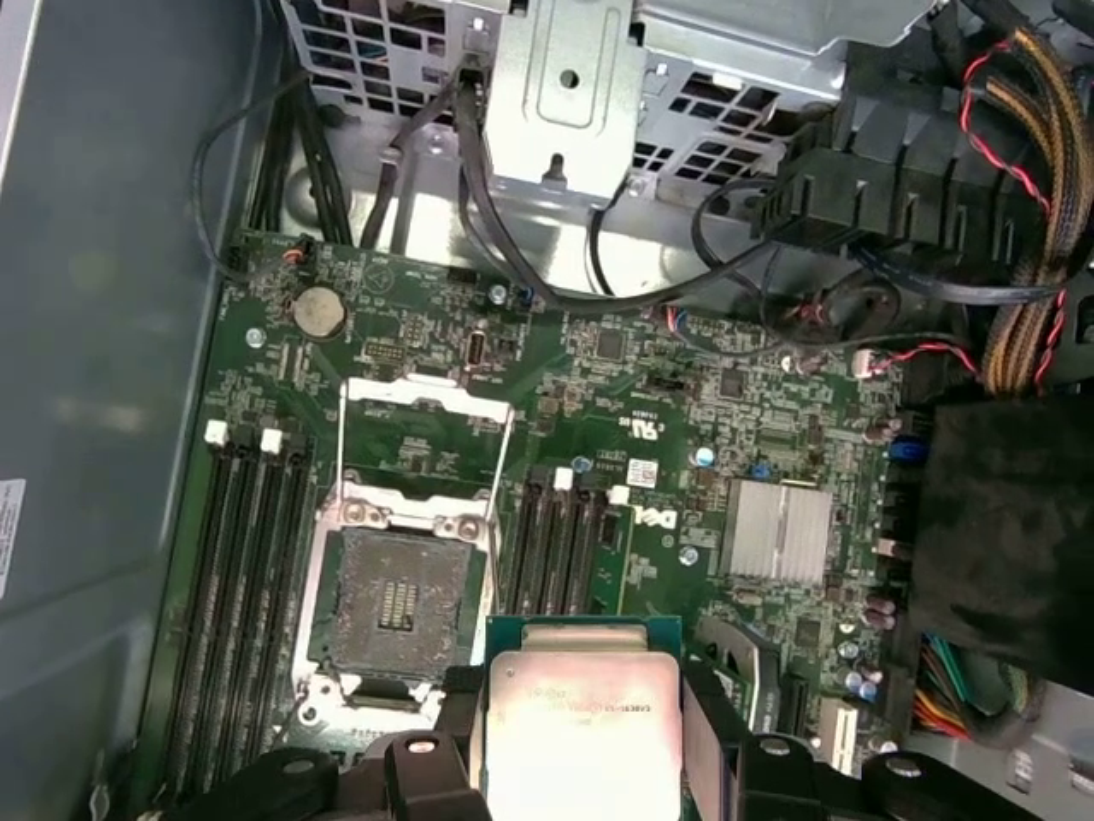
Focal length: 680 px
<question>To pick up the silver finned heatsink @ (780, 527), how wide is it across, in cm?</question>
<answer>4.5 cm or so.</answer>
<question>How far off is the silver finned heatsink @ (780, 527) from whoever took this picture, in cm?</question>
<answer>Maybe 29.5 cm.</answer>
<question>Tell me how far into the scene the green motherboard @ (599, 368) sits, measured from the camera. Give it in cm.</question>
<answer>About 29.7 cm.</answer>
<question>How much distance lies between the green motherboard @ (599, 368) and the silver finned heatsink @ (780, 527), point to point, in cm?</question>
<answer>I'd say 10.5 cm.</answer>
